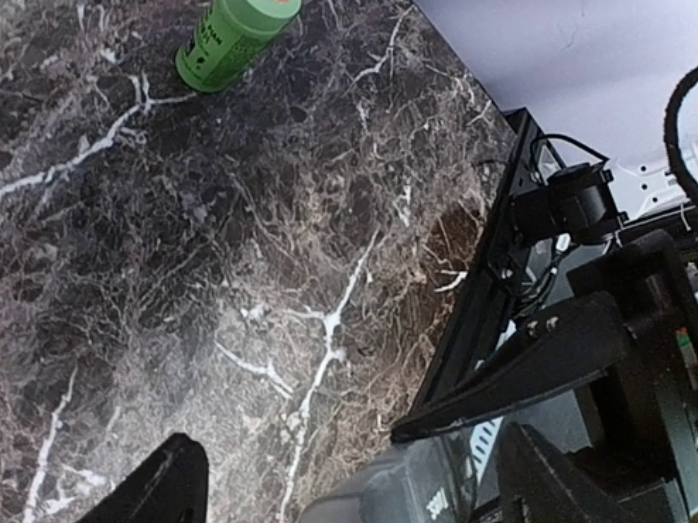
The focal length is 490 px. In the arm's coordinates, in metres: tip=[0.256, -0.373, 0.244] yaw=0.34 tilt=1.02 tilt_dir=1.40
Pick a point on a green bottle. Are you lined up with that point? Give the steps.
Green bottle: at (259, 0)
Where the gripper would land, going straight down: (122, 410)
Offset right in the picture ~ 0.021 m
Offset up in the picture ~ 0.241 m
Picture right, in the arm's axes = (cos(yaw), sin(yaw)) = (cos(0.34), sin(0.34)) = (0.943, 0.333)
Picture up, in the arm's axes = (-sin(yaw), cos(yaw)) = (-0.333, 0.943)
Move = offset right * picture right + offset up * picture up = 0.021 * (0.943, 0.333) + 0.241 * (-0.333, 0.943) = (-0.060, 0.234) m
Target = tip + move = (0.256, -0.373) + (-0.060, 0.234) = (0.196, -0.139) m
Length of the move = sqrt((-0.060)**2 + 0.234**2) = 0.242 m
Lined up (within 0.02 m)? 0.242 >= 0.02, so no
